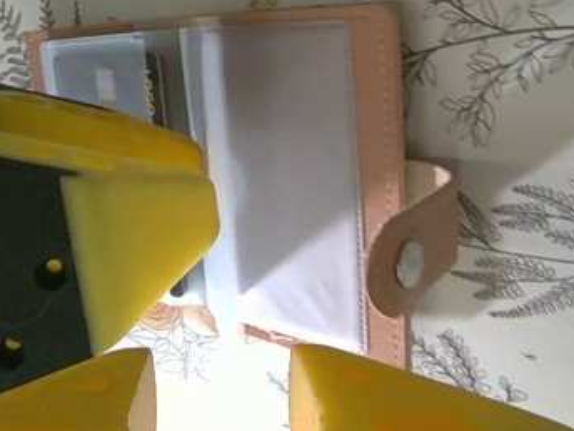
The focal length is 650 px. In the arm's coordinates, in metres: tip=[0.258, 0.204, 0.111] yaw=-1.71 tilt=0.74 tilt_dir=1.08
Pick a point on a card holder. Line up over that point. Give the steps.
Card holder: pixel (337, 229)
Where the gripper would land: (430, 233)
Offset right in the picture ≈ -0.031 m
Offset up in the picture ≈ -0.009 m
Picture right, in the arm's axes = (cos(yaw), sin(yaw)) = (cos(-1.71), sin(-1.71)) = (-0.139, -0.990)
Picture up, in the arm's axes = (-sin(yaw), cos(yaw)) = (0.990, -0.139)
Move = offset right · picture right + offset up · picture up = -0.031 · (-0.139, -0.990) + (-0.009) · (0.990, -0.139) = (-0.005, 0.032) m
Target = tip + move = (0.258, 0.204) + (-0.005, 0.032) = (0.253, 0.236) m
Length of the move = √((-0.005)² + 0.032²) = 0.032 m
Lined up already (within 0.02 m)? 0.032 ≥ 0.02, so no
